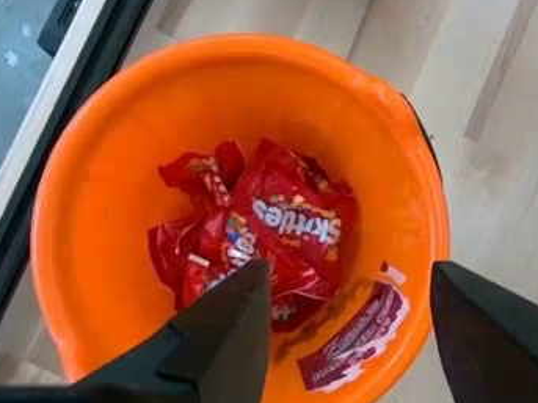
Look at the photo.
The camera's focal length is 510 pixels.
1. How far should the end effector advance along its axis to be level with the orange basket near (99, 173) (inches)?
4.5 in.
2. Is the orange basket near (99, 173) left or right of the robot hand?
Left.
